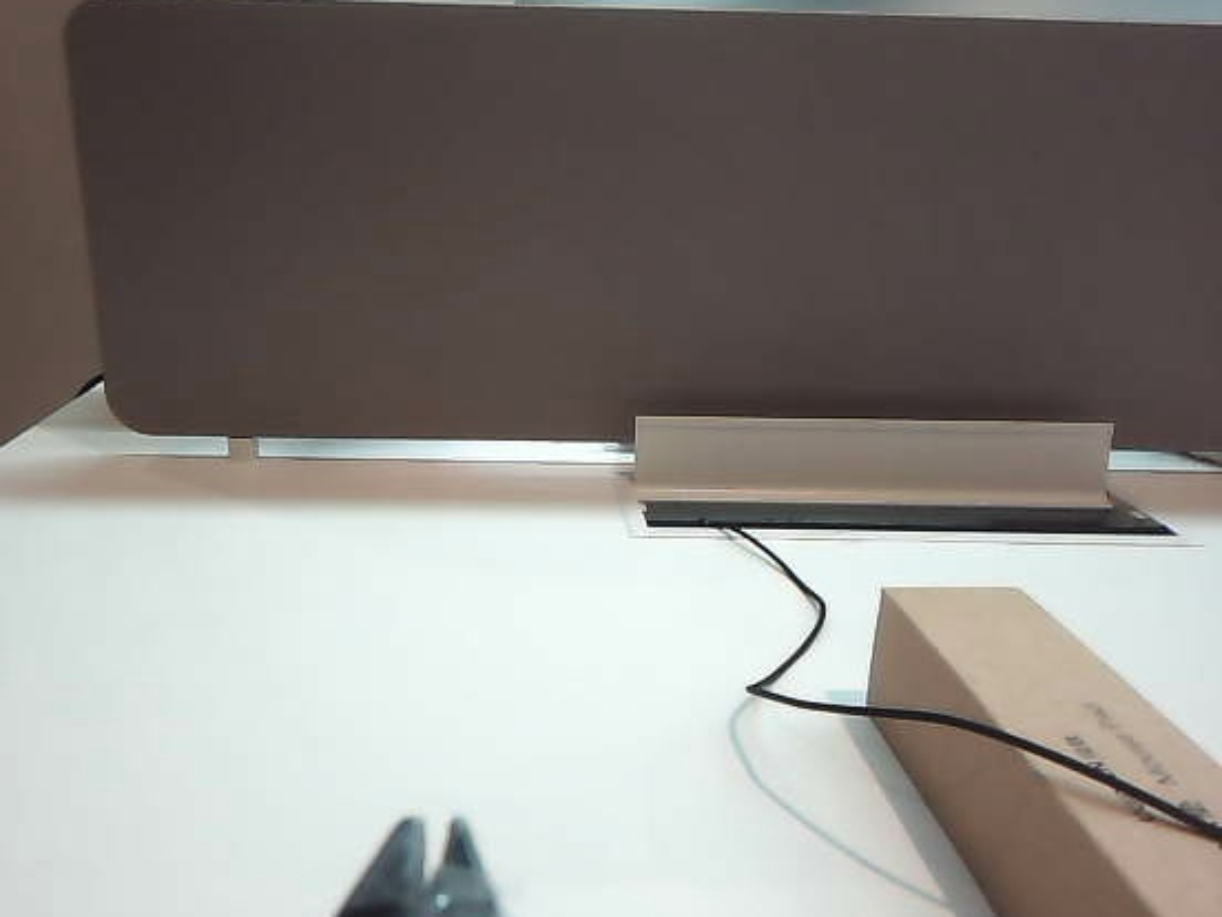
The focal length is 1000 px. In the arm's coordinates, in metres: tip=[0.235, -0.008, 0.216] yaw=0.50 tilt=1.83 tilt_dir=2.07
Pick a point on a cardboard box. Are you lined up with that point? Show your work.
Cardboard box: at (1046, 771)
Spot straight below the gripper: below the picture
Gap right in the picture: about 0.178 m
Gap up in the picture: about 0.217 m
Picture right, in the arm's axes = (cos(yaw), sin(yaw)) = (cos(0.50), sin(0.50)) = (0.878, 0.479)
Picture up, in the arm's axes = (-sin(yaw), cos(yaw)) = (-0.479, 0.878)
Move = gap right * picture right + gap up * picture up = 0.178 * (0.878, 0.479) + 0.217 * (-0.479, 0.878) = (0.052, 0.276) m
Goal = tip + move = (0.235, -0.008) + (0.052, 0.276) = (0.287, 0.268) m
Distance to move = sqrt(0.052^2 + 0.276^2) = 0.281 m
Lined up (within 0.02 m)? 0.281 >= 0.02, so no
